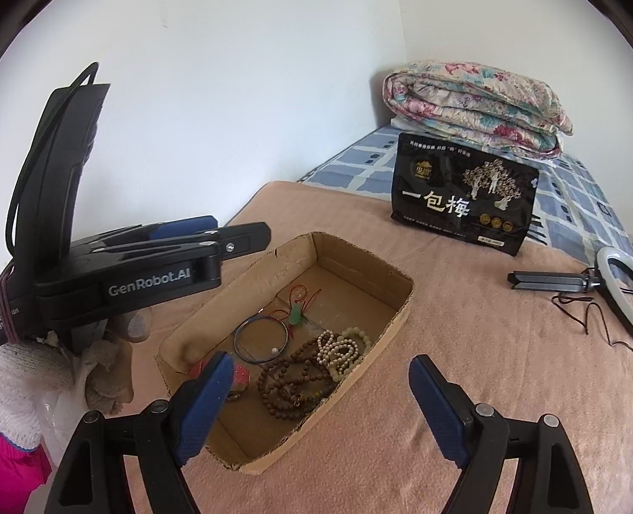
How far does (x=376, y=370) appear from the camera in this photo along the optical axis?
258 mm

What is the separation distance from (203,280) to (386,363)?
23.2cm

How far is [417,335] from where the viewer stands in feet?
0.922

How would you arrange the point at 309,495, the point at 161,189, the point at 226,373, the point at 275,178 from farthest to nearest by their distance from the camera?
the point at 275,178
the point at 161,189
the point at 309,495
the point at 226,373

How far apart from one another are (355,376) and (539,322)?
0.271 m

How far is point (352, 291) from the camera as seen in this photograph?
338 millimetres

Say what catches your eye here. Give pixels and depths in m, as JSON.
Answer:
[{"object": "black snack bag", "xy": [463, 202], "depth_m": 0.358}, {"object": "open cardboard box", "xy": [371, 259], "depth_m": 0.301}, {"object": "pearl", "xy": [275, 350], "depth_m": 0.285}, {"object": "pink watch strap", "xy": [240, 374], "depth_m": 0.227}]

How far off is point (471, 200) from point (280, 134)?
442 mm

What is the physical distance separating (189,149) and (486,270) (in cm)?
52.8

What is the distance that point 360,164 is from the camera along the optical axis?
2.276ft

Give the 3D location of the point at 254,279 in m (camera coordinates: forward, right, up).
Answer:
(0.323, -0.078, -0.027)

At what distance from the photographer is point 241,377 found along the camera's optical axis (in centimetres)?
22.5

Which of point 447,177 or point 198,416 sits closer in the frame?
point 198,416

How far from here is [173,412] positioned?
65 millimetres

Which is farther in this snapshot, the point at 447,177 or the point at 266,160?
the point at 266,160

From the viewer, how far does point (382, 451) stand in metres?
0.191

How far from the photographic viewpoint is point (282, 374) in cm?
25.7

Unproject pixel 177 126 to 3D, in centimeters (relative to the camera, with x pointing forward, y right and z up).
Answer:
(36.1, -23.5, 23.0)
